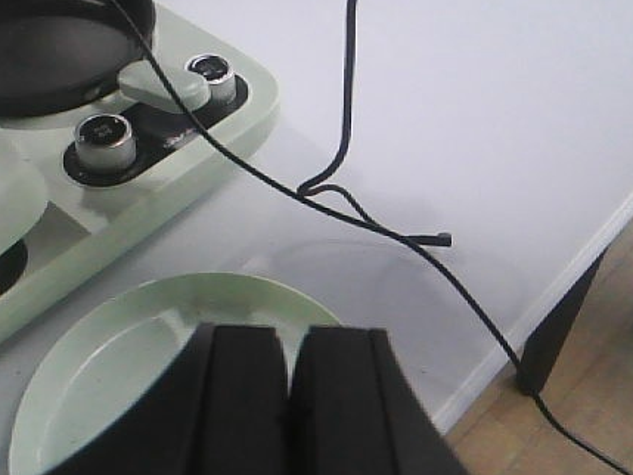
**Question:** What depth would a depth sensor at the camera report for the surface at (244, 453)? A rough figure will do. Answer in a sentence.
**Answer:** The scene depth at the surface at (244, 453) is 83 millimetres.

**Question:** What depth would a depth sensor at the camera report for the surface at (614, 49)? A rough figure will do. Answer in a sentence.
**Answer:** The scene depth at the surface at (614, 49) is 633 millimetres.

**Question:** What depth would a depth sensor at the camera report for the surface at (605, 188)? A rough figure will do. Answer in a sentence.
**Answer:** The scene depth at the surface at (605, 188) is 521 millimetres.

**Question:** What depth would a depth sensor at the camera report for the surface at (557, 363)? A rough figure will do. Answer in a sentence.
**Answer:** The scene depth at the surface at (557, 363) is 1388 millimetres.

**Question:** What depth would a depth sensor at the camera report for the surface at (105, 304)? A rough figure will do. Answer in a sentence.
**Answer:** The scene depth at the surface at (105, 304) is 400 millimetres.

**Question:** What depth would a depth sensor at the camera report for the surface at (320, 340)? A rough figure will do. Answer in a sentence.
**Answer:** The scene depth at the surface at (320, 340) is 106 millimetres.

**Question:** Estimate depth: the surface at (558, 84). A rough figure will do. Answer in a sentence.
**Answer:** The depth of the surface at (558, 84) is 595 millimetres.

